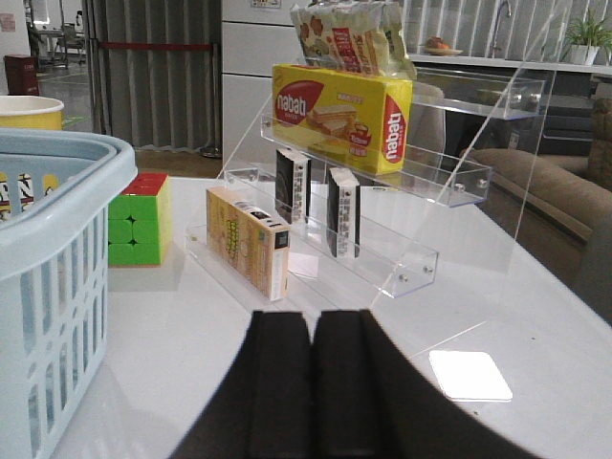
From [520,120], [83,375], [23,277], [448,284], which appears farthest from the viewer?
[448,284]

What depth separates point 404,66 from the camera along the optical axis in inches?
20.08

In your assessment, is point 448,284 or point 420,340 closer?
point 420,340

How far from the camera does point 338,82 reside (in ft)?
1.612

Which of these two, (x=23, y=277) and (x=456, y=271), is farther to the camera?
(x=456, y=271)

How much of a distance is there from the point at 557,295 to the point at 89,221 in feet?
1.751

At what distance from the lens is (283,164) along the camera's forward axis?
0.515m

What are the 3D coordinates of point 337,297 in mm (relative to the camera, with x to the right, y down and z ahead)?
(38, 89, 529)

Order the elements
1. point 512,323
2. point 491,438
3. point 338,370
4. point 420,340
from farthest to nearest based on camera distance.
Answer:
1. point 512,323
2. point 420,340
3. point 338,370
4. point 491,438

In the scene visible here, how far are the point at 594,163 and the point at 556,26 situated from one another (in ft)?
4.468

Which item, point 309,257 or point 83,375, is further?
point 309,257

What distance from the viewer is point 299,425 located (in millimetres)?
76

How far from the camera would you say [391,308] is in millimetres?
516

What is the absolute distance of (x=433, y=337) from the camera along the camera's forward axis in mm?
471

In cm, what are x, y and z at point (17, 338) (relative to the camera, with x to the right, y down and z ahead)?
(-14.4, 6.1, 23.9)

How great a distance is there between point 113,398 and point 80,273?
0.390ft

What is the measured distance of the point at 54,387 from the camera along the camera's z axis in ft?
0.970

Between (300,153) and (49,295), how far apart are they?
0.312m

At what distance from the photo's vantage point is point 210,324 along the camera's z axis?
46.7 cm

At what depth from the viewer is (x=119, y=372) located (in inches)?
15.65

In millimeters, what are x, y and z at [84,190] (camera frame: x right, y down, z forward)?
(-121, -15, 262)

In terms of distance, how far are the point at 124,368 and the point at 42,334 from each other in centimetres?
14.9

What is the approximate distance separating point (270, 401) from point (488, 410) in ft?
1.178
